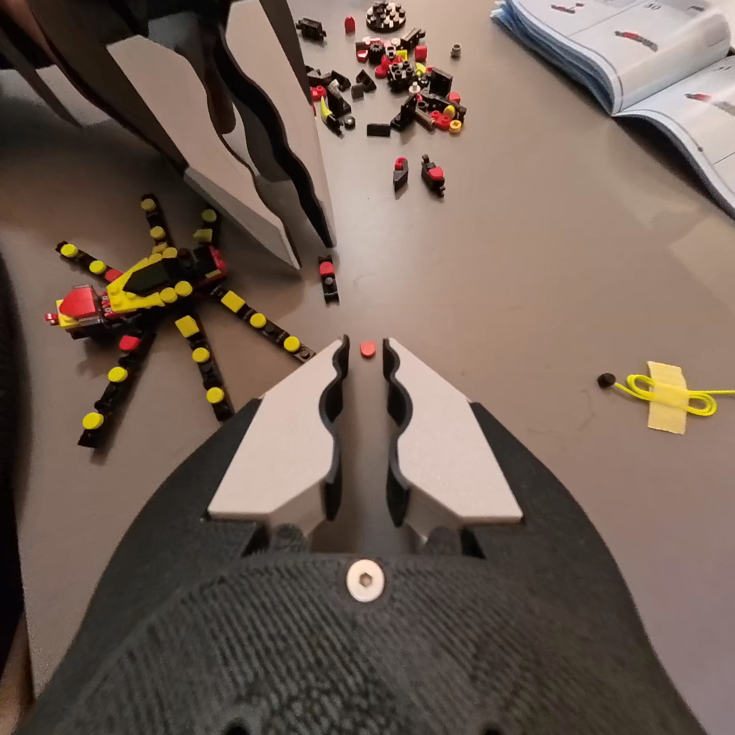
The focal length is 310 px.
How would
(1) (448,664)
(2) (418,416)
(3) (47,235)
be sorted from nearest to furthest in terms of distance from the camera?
(1) (448,664) → (2) (418,416) → (3) (47,235)

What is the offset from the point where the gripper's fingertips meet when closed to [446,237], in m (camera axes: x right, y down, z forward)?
(0.047, -0.064, 0.033)

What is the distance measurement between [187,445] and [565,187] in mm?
264

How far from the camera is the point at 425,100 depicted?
22.0 centimetres

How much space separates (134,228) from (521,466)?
25.0cm

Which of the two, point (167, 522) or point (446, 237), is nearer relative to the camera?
point (167, 522)

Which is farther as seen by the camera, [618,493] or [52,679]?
[618,493]

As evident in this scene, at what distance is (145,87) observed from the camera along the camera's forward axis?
0.12m

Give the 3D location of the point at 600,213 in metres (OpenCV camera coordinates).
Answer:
(0.140, -0.093, 0.186)

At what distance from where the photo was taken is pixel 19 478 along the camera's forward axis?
0.501 feet

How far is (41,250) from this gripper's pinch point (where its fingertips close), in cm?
21.8

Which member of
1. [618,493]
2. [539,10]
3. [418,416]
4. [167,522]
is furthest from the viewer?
[539,10]

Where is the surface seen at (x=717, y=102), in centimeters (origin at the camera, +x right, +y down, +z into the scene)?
(21.6, -16.3, 19.0)

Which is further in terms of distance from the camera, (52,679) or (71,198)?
(71,198)

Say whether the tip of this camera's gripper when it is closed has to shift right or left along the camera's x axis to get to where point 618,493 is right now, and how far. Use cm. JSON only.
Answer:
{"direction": "right", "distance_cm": 11.4}

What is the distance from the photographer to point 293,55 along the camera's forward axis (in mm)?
142

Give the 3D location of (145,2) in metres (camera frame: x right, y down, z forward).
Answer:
(-0.082, -0.135, 0.114)

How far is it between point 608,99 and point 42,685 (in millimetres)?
438

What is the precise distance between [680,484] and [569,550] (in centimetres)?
13.3

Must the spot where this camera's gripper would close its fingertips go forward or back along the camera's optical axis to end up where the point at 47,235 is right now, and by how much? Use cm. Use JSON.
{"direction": "forward", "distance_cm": 4.5}

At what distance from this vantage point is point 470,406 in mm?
92

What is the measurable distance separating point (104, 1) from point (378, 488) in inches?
8.36

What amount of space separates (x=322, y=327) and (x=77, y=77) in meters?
0.13

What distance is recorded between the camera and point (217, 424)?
157 millimetres

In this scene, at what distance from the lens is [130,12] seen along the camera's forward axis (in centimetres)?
11.3

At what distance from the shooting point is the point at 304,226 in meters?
0.19

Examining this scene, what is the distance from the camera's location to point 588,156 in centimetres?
19.9
